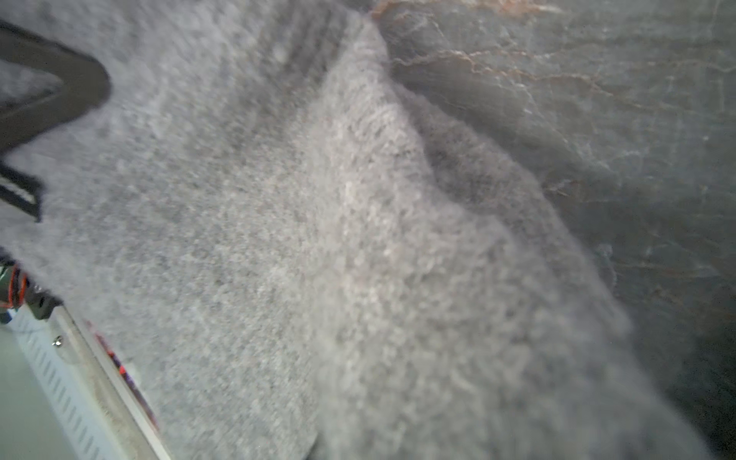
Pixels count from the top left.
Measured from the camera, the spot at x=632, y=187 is 11.2 cm away.
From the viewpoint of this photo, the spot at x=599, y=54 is 11.9 cm away.
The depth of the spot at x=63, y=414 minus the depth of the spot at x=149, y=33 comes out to 15.7 cm.
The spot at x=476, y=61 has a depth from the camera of 13.6 cm.
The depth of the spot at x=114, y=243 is 9.9 cm.
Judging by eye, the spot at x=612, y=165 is 11.4 cm from the camera.
